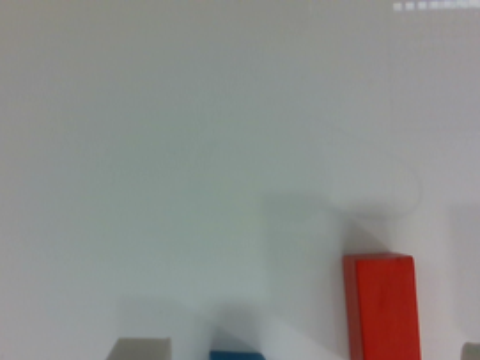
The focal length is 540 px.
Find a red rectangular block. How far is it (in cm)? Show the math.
Location: (378, 279)
Endpoints: (347, 319), (416, 313)
Apparent span = √((416 − 347)² + (319 − 313)²) = 69 px
True span ≈ 3.5 cm
Depth = focal length × true span / apparent span = 540 × 3.5 / 69 = 27.4 cm
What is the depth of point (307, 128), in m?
0.292
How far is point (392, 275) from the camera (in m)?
0.267
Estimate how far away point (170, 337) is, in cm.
29.6
